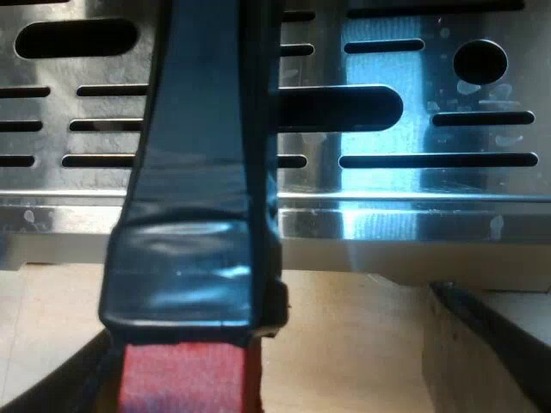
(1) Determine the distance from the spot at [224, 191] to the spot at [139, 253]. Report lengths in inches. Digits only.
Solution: 0.7
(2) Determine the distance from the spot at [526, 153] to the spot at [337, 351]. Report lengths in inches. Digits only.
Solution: 4.3
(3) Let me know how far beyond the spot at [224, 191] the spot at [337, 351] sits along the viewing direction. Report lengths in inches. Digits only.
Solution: 5.6
